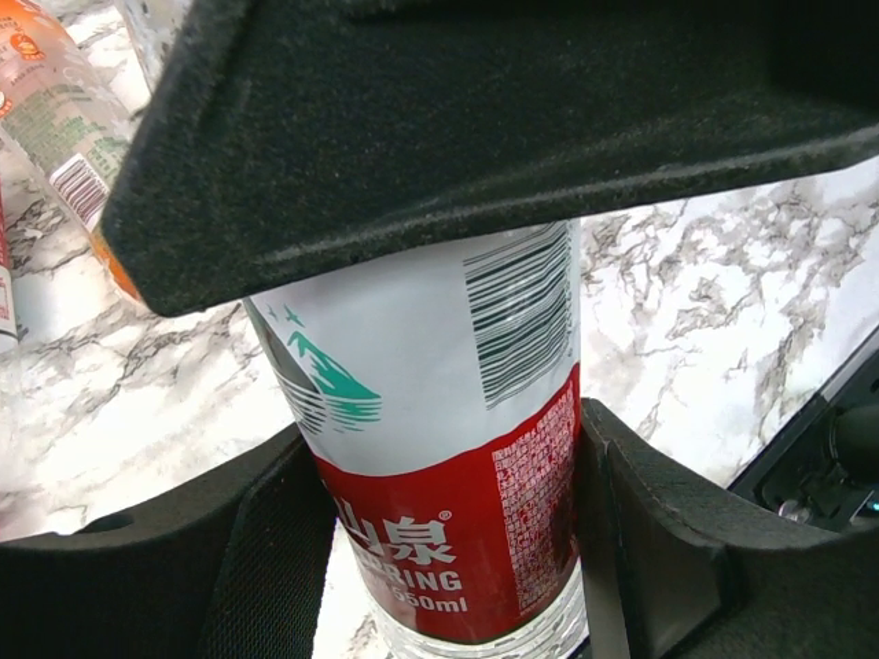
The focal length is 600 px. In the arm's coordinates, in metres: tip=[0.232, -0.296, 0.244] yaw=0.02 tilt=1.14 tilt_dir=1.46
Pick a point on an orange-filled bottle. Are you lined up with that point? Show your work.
Orange-filled bottle: pixel (10, 62)
Going straight down, the gripper lands at: (458, 411)
Error right in the picture: about -0.192 m
Error up in the picture: about 0.191 m
Picture right, in the arm's axes = (cos(yaw), sin(yaw)) = (cos(0.02), sin(0.02)) = (1.000, 0.020)
Picture up, in the arm's axes = (-sin(yaw), cos(yaw)) = (-0.020, 1.000)
Move = error right * picture right + error up * picture up = -0.192 * (1.000, 0.020) + 0.191 * (-0.020, 1.000) = (-0.196, 0.187) m
Target = tip + move = (0.232, -0.296) + (-0.196, 0.187) = (0.036, -0.109) m
Length of the move = sqrt((-0.196)^2 + 0.187^2) = 0.271 m
Lined up (within 0.02 m)? 0.271 >= 0.02, so no
